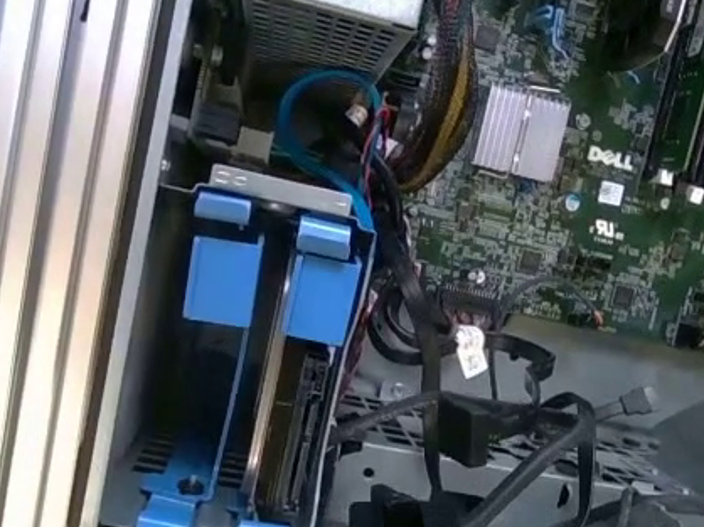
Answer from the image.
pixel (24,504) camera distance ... 35.9 cm
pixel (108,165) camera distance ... 35.7 cm
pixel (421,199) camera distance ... 35.0 cm
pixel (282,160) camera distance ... 27.0 cm
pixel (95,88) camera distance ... 35.4 cm
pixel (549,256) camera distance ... 36.2 cm
